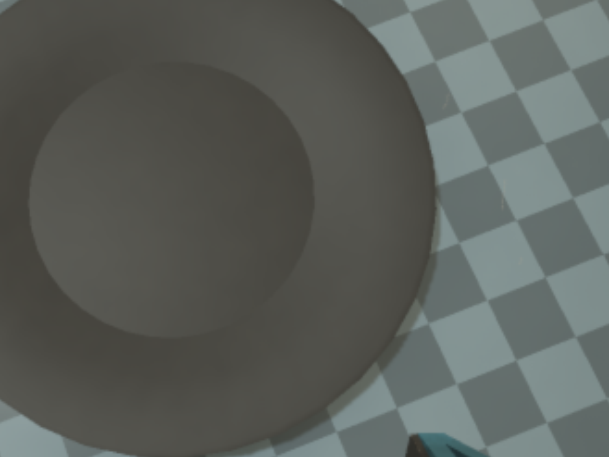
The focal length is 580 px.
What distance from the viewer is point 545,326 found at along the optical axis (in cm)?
29.1

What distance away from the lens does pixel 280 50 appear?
29.4 centimetres

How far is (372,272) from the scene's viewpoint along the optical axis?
27.0 centimetres

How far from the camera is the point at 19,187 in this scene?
263 mm

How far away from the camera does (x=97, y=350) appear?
0.249 metres

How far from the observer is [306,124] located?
0.292 m

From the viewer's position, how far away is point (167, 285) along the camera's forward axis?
0.869 ft

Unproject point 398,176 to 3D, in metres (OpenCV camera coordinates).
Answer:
(0.041, -0.023, 0.281)

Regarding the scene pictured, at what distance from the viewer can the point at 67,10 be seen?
0.910 feet

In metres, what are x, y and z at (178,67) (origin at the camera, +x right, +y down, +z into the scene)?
(-0.064, -0.081, 0.291)

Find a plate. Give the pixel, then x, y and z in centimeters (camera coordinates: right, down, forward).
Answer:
[173,204], at (-6.3, -1.2, 27.4)
